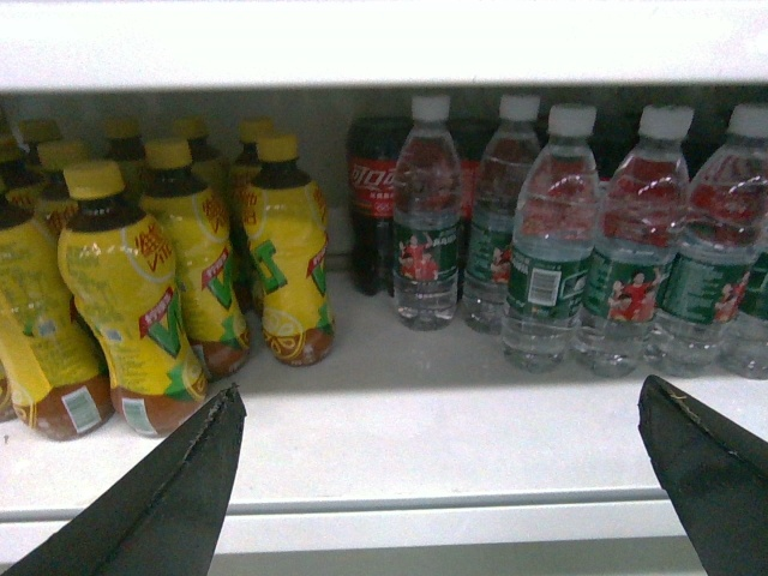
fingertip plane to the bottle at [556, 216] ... 27.2 cm
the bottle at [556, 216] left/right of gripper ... right
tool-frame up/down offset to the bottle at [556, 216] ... down 5.8 cm
